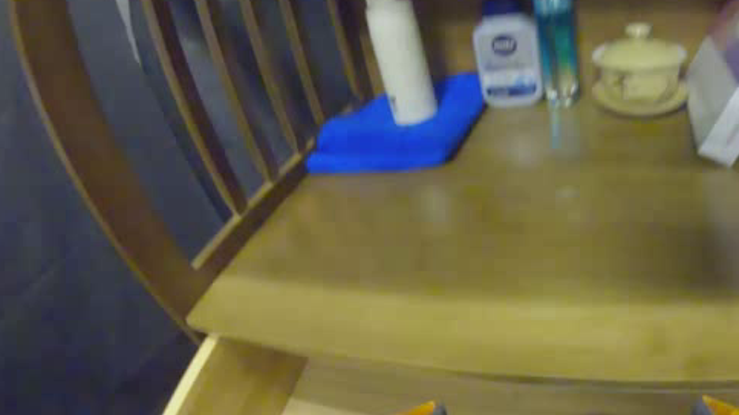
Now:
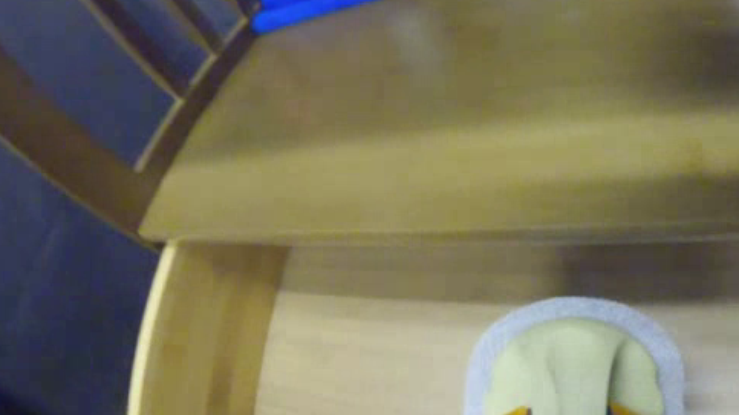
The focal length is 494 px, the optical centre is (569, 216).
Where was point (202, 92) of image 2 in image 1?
[257, 214]
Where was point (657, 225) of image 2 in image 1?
[623, 382]
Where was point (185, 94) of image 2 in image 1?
[243, 211]
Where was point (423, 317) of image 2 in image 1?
out of view
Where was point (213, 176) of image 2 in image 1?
[257, 290]
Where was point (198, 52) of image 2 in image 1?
[257, 175]
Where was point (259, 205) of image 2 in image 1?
[307, 325]
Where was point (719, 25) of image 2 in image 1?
[691, 234]
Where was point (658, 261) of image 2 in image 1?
[622, 412]
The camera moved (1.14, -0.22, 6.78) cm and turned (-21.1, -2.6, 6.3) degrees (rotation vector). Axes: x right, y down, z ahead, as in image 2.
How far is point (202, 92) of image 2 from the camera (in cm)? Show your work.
Match in image 1: (257, 214)
Lens distortion: too large to triangulate
Depth by eye ≈ 25.6 cm
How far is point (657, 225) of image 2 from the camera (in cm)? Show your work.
Match in image 1: (623, 382)
Lens distortion: too large to triangulate
Depth by eye ≈ 16.2 cm
